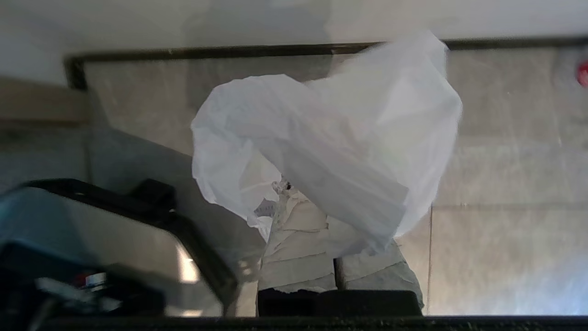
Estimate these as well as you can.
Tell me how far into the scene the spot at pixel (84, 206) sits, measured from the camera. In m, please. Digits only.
0.461
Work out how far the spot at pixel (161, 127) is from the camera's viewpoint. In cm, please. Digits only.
70.9
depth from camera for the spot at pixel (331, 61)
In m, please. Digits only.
0.683
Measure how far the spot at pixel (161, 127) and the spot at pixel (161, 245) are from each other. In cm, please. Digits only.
34.4
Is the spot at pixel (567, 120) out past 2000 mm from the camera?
no
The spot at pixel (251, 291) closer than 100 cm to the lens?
yes
